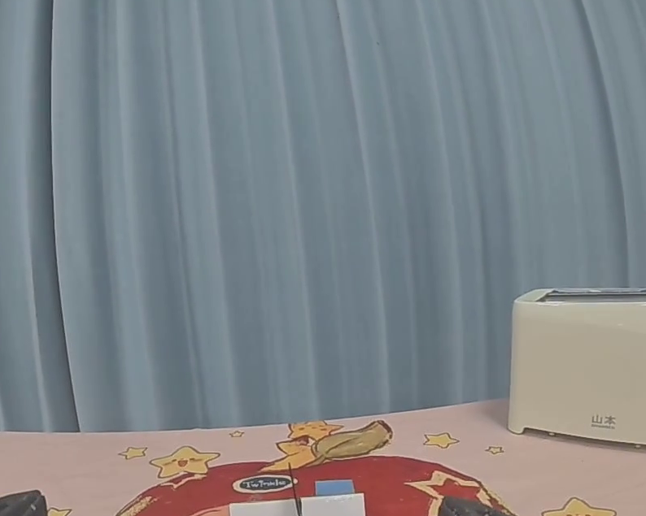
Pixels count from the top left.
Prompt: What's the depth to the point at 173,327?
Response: About 102.9 centimetres

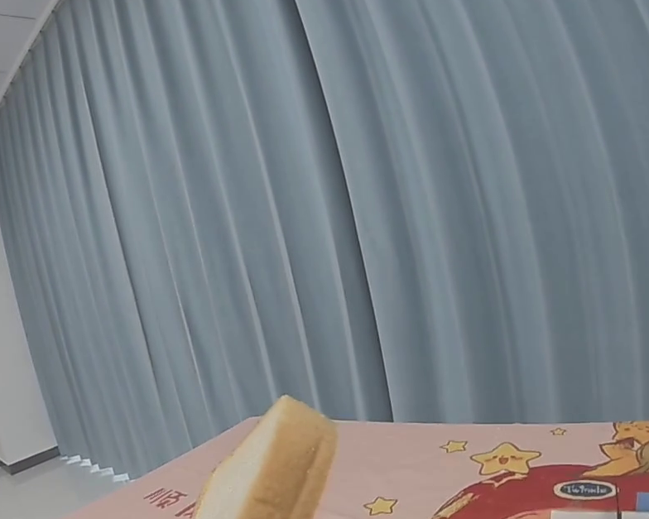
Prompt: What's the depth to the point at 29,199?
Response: About 245.1 centimetres

